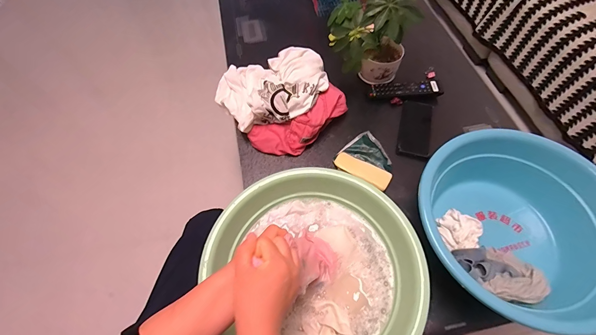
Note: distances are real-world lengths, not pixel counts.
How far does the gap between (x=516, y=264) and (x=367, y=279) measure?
0.949ft

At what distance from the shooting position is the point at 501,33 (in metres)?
1.238

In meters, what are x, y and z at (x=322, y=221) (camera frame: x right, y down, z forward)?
(0.047, 0.104, 0.564)

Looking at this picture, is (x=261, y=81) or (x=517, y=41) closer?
(x=261, y=81)

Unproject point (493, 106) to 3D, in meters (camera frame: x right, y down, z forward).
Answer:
(0.498, -0.156, 0.754)

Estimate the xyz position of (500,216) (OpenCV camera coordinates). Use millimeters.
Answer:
(427, 104, 622)

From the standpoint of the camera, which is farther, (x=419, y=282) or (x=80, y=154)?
(x=80, y=154)

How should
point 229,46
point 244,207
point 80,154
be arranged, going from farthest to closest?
point 80,154 → point 229,46 → point 244,207

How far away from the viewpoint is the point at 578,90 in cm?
99.6

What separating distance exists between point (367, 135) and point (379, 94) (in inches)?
6.10

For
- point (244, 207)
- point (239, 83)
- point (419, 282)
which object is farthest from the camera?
point (239, 83)

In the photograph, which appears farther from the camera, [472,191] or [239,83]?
[239,83]

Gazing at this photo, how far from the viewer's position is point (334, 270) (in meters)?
0.520

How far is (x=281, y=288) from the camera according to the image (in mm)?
325

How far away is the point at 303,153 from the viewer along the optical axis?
726mm

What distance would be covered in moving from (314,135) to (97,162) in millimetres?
1437

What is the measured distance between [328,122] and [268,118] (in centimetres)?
15.5

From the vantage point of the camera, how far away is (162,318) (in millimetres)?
331

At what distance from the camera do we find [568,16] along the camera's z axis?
1.033 m

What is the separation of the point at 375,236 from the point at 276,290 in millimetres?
278

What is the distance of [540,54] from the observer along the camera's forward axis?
1.104 metres

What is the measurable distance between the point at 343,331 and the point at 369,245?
0.151 m

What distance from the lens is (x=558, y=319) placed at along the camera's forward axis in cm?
42.9
